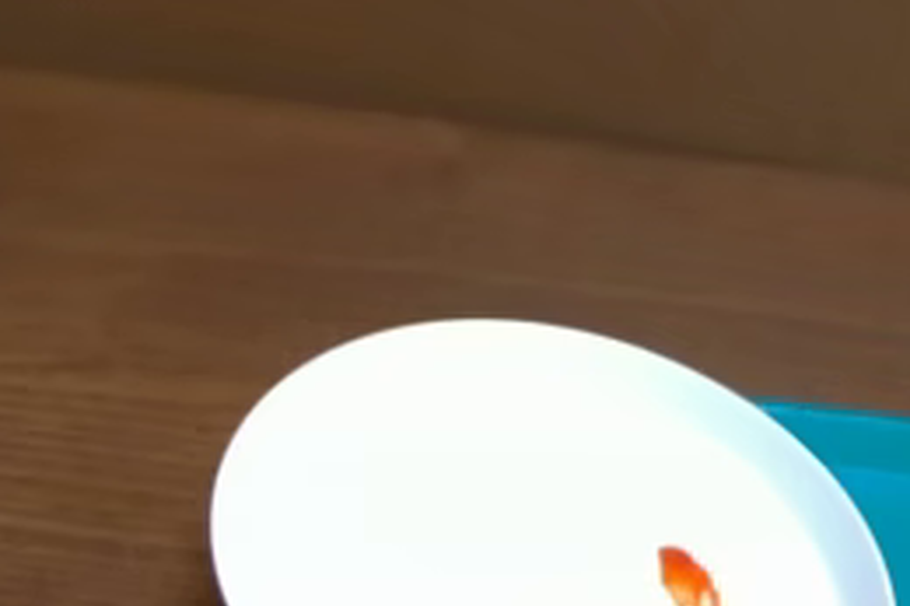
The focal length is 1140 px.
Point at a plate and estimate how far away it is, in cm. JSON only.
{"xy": [554, 576], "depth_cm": 32.7}
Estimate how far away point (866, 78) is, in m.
0.605
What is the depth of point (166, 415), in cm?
37.4
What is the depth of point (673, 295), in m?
0.482
